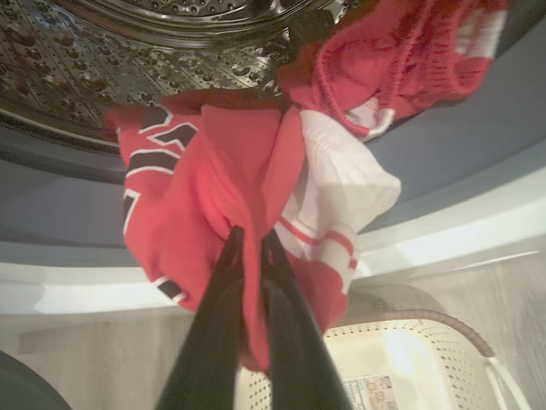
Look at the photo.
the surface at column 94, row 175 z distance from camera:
21.5 cm
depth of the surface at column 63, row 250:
18.3 cm
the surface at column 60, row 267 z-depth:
19.8 cm
